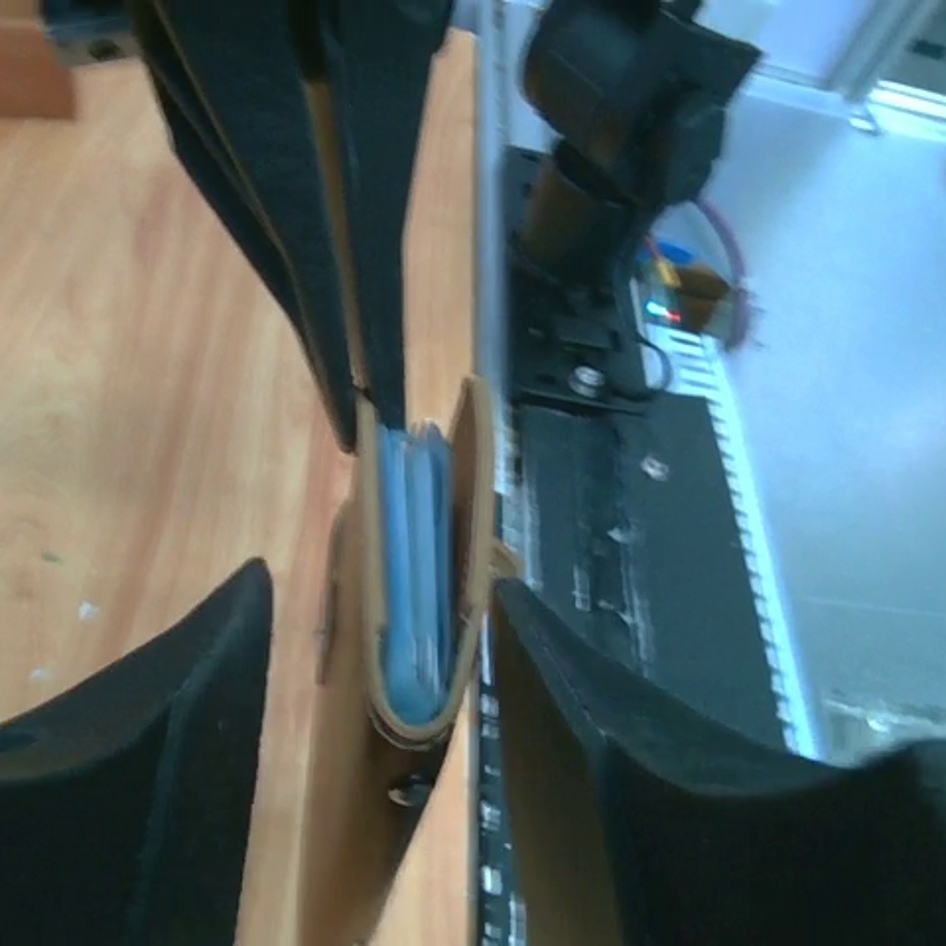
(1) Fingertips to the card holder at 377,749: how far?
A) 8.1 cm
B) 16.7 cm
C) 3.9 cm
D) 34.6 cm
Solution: C
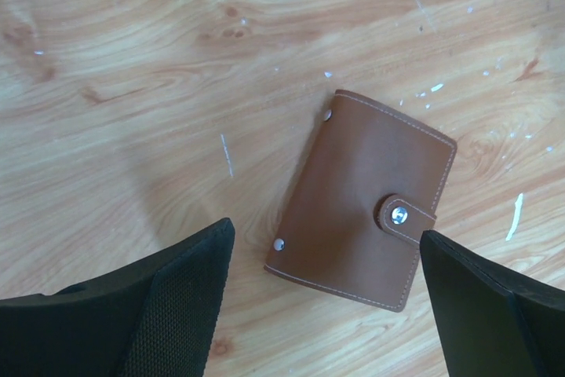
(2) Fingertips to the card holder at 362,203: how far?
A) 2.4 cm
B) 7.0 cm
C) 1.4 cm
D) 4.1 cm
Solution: D
